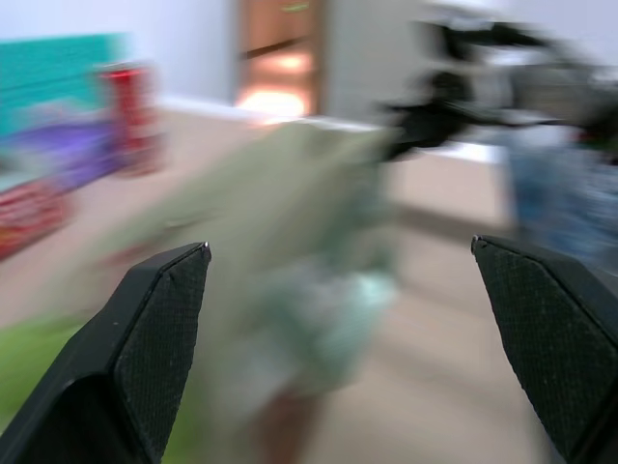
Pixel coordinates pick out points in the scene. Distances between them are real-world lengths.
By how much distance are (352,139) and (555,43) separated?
0.209 metres

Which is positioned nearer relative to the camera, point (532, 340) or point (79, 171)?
point (532, 340)

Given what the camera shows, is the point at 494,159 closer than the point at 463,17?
No

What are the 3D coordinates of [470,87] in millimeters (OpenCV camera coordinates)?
(135, -120, 311)

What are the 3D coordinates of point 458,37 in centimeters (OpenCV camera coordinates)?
(11.5, -15.0, 28.7)

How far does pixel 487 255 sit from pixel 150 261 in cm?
8.0

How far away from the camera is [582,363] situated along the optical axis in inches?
2.45

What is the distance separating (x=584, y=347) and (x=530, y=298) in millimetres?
16

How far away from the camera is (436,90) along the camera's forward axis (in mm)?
318

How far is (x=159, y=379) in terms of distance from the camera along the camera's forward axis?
0.069m

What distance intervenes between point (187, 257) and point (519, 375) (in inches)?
3.08

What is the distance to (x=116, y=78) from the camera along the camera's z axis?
0.452 metres

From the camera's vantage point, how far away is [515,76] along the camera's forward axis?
1.074 ft

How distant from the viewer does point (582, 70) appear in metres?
0.315

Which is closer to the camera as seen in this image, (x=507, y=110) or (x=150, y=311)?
(x=150, y=311)

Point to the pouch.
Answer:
[291, 243]

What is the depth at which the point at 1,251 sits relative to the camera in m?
0.341

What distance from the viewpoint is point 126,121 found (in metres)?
0.476
